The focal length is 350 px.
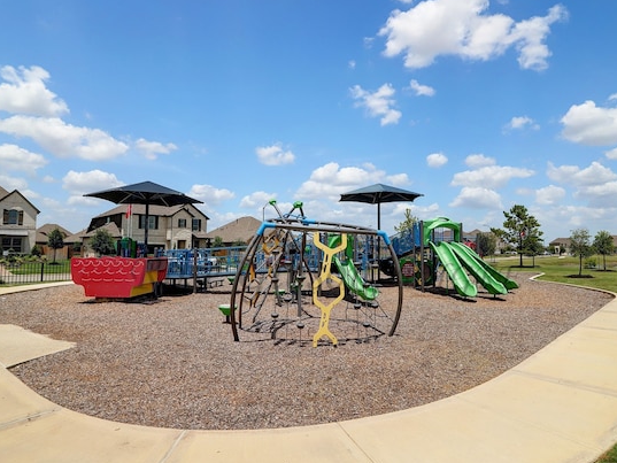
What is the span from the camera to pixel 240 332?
8.35 m

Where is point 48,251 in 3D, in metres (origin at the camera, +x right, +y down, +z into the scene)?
(-35.48, 2.67, 49.02)

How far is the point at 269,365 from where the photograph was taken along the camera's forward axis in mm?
5906

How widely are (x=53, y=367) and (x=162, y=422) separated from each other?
10.5ft

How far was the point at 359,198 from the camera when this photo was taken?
21186mm

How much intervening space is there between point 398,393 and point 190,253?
13402mm

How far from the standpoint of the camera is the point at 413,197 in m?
20.2

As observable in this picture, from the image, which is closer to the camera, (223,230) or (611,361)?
(611,361)

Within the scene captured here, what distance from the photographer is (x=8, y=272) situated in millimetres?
24648

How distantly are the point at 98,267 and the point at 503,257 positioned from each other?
244 feet

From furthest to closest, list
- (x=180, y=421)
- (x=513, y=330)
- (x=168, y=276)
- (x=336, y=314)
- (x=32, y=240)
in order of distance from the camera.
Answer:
(x=32, y=240)
(x=168, y=276)
(x=336, y=314)
(x=513, y=330)
(x=180, y=421)

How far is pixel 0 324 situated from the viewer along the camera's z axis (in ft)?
30.1

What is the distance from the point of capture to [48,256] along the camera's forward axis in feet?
159

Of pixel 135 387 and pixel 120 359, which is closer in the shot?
pixel 135 387

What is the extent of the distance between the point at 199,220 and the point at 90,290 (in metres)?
39.9

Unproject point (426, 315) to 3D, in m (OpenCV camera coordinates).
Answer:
(3.52, 2.49, 10.28)

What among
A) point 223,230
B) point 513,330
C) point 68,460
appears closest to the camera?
point 68,460

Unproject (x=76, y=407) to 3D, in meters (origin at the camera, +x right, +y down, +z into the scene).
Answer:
(-2.84, 2.15, 4.40)

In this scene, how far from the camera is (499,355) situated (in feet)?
20.9

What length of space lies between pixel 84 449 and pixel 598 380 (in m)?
6.42

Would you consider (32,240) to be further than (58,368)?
Yes

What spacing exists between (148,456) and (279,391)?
192 cm

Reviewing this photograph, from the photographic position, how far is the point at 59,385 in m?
5.11
